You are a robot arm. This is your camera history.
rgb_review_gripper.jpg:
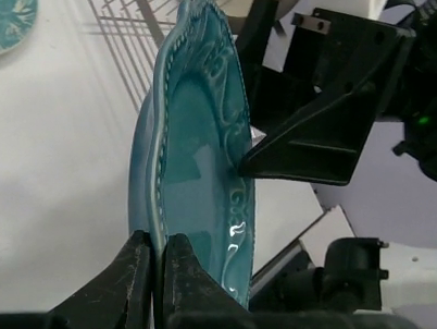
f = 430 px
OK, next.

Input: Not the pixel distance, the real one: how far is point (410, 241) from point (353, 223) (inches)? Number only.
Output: 4.0
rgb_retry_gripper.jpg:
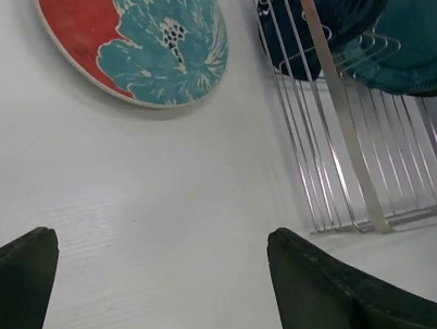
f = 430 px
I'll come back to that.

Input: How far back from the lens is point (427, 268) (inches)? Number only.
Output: 24.5
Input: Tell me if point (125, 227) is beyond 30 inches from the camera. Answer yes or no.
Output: no
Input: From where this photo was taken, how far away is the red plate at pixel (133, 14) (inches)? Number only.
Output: 16.8
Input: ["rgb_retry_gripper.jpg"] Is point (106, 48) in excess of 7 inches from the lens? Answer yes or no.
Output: yes
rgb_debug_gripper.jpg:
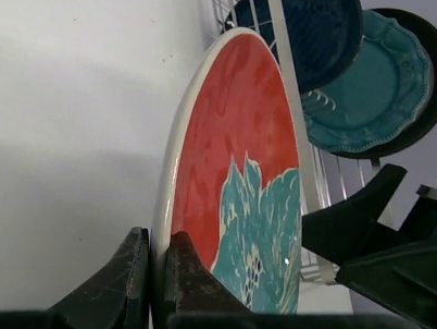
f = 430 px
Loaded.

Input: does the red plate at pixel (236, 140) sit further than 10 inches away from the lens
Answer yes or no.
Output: no
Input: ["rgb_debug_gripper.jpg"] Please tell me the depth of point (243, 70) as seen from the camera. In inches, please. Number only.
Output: 7.5
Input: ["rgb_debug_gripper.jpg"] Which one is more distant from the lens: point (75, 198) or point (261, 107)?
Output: point (75, 198)
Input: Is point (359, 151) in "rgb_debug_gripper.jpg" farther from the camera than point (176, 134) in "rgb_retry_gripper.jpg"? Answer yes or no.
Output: yes
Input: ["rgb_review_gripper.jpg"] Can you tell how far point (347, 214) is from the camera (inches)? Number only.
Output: 33.5
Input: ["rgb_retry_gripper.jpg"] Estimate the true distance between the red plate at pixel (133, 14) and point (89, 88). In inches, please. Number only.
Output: 3.8
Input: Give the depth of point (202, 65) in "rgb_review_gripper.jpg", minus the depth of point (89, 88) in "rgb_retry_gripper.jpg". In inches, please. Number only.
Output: -6.1
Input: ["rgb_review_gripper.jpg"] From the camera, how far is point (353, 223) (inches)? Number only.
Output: 33.4
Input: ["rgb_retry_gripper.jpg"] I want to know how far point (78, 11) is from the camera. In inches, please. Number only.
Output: 15.2
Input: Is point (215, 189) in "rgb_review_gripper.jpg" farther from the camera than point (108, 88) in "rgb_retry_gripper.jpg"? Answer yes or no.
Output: no
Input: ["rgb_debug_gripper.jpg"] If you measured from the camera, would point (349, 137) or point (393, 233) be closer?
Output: point (393, 233)
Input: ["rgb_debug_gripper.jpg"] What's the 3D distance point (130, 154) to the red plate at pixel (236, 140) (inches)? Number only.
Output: 7.1
